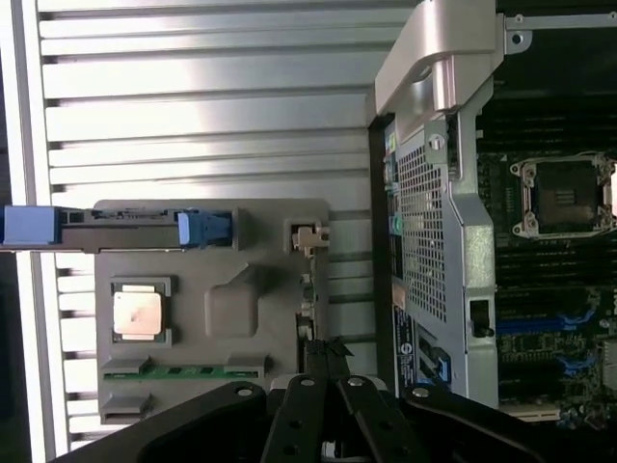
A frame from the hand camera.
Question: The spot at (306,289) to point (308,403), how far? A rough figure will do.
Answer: Roughly 197 millimeters.

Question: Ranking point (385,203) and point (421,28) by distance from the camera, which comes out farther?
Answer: Point (385,203).

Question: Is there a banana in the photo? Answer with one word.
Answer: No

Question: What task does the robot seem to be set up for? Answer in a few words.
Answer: Assembling or disassembling computer hardware

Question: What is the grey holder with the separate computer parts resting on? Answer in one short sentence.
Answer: It is resting on a ridged metal surface.

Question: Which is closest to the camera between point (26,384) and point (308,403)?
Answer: Point (308,403).

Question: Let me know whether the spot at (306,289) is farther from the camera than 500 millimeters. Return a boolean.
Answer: False

